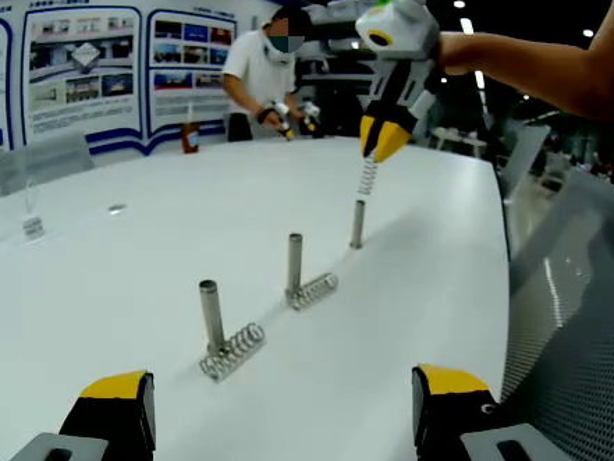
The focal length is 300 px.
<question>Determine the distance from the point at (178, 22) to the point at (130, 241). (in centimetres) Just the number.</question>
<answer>247.1</answer>
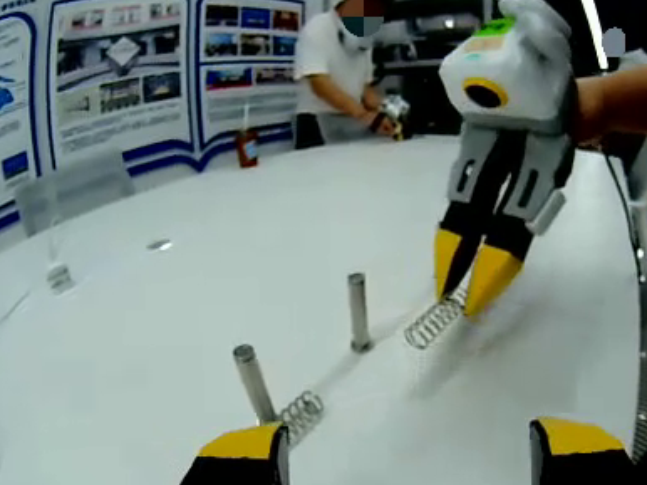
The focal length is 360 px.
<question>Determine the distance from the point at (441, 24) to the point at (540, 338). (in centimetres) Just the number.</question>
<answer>314.2</answer>
